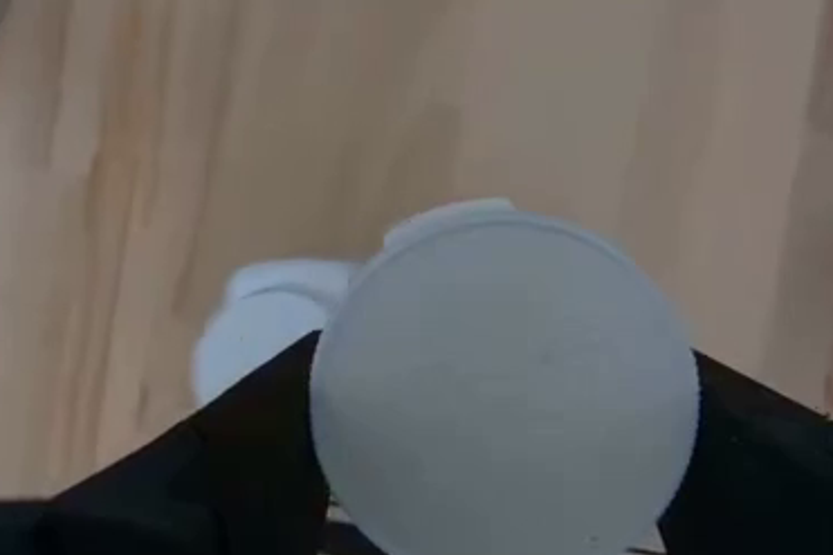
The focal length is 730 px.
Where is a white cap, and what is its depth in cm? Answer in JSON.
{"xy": [506, 380], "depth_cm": 8.0}
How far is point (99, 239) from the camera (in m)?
0.396
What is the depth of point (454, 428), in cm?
8.0
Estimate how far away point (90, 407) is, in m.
0.399
